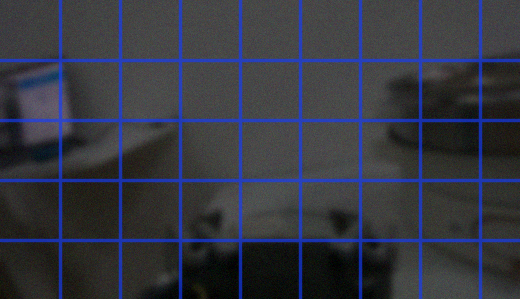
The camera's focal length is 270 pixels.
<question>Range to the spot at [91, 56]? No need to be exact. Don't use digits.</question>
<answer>Seven hundred fifty-one millimetres</answer>
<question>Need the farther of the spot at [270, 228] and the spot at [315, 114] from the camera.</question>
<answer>The spot at [315, 114]</answer>
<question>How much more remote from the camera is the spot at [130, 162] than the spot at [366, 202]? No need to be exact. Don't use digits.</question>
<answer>Three hundred seven millimetres</answer>
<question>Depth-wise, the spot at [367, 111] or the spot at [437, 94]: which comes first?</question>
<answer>The spot at [437, 94]</answer>
